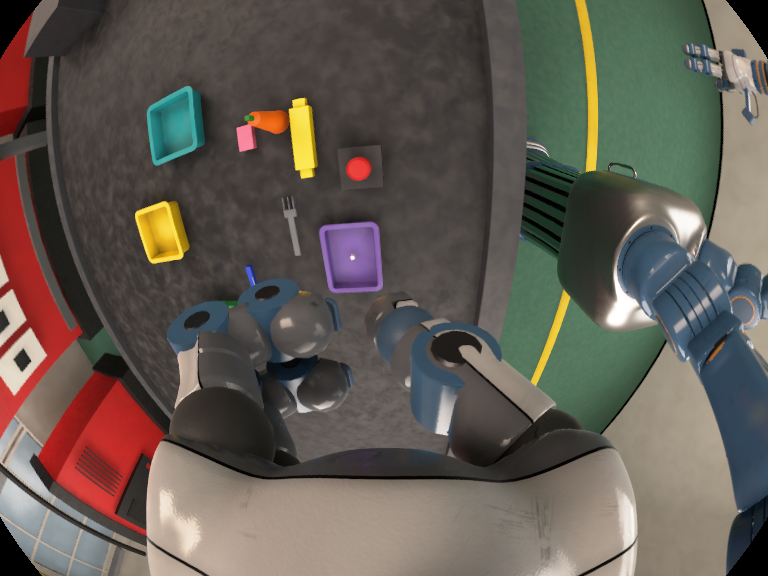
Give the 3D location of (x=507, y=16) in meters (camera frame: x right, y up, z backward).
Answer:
(0.260, 0.572, -0.315)

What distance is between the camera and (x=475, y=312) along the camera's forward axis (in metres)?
0.72

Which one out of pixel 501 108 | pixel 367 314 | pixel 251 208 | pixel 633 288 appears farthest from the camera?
pixel 251 208

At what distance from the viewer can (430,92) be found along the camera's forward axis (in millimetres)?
457

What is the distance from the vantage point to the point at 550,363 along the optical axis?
204.1 cm

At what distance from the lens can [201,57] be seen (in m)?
0.38

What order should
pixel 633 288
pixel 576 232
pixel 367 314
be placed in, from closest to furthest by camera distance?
pixel 367 314
pixel 633 288
pixel 576 232

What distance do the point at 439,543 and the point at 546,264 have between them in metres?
1.89

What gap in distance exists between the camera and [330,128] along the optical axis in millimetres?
501

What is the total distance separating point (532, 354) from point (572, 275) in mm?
1741

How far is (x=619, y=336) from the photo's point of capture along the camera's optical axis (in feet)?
6.26

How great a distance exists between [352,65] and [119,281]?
3.651ft

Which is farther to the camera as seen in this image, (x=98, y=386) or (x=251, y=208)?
(x=98, y=386)

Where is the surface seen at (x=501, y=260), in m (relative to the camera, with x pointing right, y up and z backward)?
(0.284, 0.066, -0.606)

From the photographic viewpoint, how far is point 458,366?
66 mm

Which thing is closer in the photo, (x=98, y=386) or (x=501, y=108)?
(x=501, y=108)

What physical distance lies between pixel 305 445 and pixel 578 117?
2.38 meters

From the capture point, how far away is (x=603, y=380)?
224.1cm

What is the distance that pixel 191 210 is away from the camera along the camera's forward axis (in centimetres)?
58.5

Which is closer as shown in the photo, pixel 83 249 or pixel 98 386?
pixel 83 249

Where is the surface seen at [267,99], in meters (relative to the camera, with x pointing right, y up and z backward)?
(-0.260, 0.420, -0.459)

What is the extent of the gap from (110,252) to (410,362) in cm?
119.9

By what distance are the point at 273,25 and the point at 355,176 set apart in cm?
44.1
